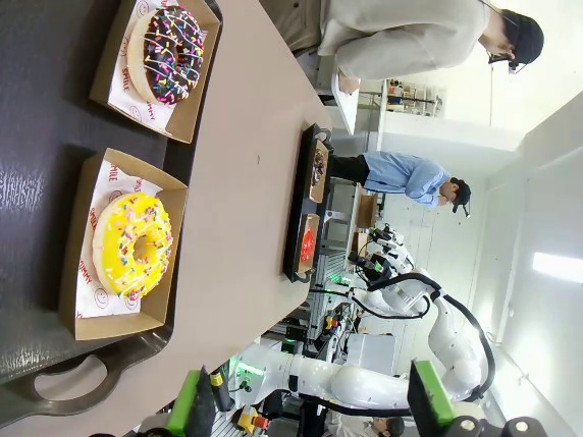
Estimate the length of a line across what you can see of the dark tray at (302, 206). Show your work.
Real size ≈ 39.4 cm
Edge pixels: (297, 280), (320, 128)
Size in pixels = √((320 − 297)² + (280 − 128)²) = 154 px
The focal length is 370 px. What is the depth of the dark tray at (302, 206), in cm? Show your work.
Depth = focal length × real size ÷ size in pixels = 370 × 39.4 ÷ 154 = 94.7 cm
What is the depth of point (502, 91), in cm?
378.8
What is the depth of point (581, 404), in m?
2.109
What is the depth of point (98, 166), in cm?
23.3
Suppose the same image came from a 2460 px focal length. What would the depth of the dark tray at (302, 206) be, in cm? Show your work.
Depth = focal length × real size ÷ size in pixels = 2460 × 39.4 ÷ 154 = 629.4 cm
